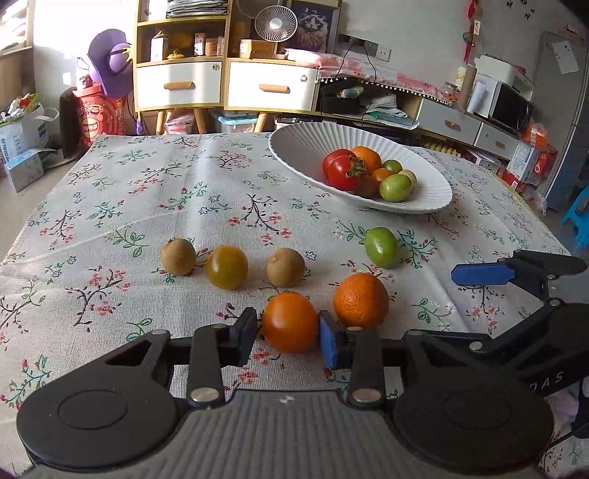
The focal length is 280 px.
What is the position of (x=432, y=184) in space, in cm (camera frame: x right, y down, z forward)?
(16.8, -7.8, 27.6)

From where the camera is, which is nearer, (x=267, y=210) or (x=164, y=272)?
(x=164, y=272)

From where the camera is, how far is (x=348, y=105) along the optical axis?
1043 mm

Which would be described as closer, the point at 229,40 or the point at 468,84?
the point at 229,40

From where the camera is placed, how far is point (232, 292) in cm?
17.6

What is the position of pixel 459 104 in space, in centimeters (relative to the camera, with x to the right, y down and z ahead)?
(93.8, -80.0, 110.8)

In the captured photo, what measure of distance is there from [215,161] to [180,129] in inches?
37.39

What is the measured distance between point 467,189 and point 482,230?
0.412ft

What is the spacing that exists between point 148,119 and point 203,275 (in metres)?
1.177

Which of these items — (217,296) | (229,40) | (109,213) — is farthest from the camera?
(229,40)

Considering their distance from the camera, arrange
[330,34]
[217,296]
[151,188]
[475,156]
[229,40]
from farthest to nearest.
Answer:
[475,156], [330,34], [229,40], [151,188], [217,296]

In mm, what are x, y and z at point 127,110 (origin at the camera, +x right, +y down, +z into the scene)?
(-761, -680, 1023)

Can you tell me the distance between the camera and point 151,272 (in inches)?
6.96

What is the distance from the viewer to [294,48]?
1028 mm

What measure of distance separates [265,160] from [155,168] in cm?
13.2

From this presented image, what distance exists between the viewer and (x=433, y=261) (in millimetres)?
220

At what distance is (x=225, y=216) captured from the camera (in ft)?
0.752

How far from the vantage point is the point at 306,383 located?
138mm

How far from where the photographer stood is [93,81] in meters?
0.803

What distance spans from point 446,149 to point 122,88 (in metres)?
1.666

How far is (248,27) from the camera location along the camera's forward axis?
34.58 inches

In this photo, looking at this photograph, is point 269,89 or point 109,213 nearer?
point 109,213

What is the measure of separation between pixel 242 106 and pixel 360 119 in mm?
513
